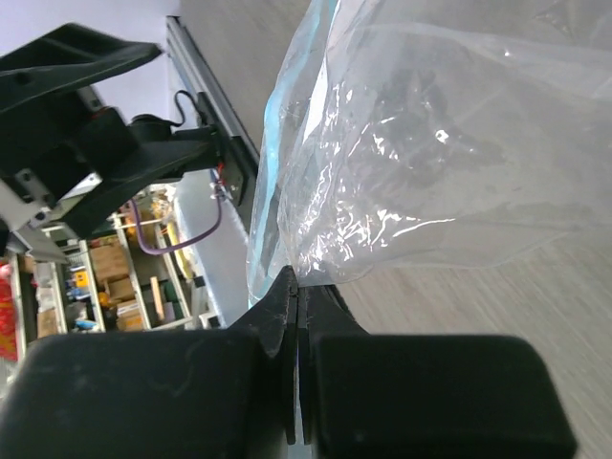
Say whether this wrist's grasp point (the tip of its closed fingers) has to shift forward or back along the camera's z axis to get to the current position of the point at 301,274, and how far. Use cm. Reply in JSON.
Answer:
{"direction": "back", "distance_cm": 2.1}

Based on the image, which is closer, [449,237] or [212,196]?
[449,237]

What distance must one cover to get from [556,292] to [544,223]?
3.5 cm

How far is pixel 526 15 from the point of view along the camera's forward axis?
16.8 cm

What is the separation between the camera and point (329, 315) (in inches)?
3.63

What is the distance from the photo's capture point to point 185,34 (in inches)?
25.27

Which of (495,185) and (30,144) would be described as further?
(30,144)

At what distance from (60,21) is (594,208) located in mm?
778

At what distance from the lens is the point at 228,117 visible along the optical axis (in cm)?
53.3

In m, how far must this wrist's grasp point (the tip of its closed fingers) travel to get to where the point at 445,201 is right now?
0.12

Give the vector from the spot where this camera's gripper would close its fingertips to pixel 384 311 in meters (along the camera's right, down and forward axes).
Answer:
(0.068, 0.051, 0.166)

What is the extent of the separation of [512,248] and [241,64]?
380 millimetres

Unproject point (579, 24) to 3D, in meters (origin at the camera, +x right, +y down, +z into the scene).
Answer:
(0.111, -0.084, 0.152)

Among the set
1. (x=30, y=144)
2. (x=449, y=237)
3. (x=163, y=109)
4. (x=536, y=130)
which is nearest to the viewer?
(x=536, y=130)

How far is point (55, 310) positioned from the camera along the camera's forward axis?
134.69 inches

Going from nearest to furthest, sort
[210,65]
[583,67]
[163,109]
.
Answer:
1. [583,67]
2. [210,65]
3. [163,109]

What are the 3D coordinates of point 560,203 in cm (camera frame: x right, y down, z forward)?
(11.9, -1.2, 17.4)

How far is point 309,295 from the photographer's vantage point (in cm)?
10.6

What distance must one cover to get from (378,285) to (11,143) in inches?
11.25

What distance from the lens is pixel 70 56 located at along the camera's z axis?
25.7 centimetres

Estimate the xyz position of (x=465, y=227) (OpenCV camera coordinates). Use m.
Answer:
(0.092, -0.001, 0.217)

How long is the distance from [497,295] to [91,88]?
0.33 metres

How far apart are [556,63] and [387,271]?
0.18m

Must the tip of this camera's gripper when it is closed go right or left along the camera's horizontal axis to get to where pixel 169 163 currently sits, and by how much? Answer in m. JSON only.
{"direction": "left", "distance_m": 0.106}

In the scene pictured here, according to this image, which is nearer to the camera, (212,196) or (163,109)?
(212,196)

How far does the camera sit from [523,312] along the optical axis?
203 mm

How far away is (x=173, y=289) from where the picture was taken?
4.00 meters
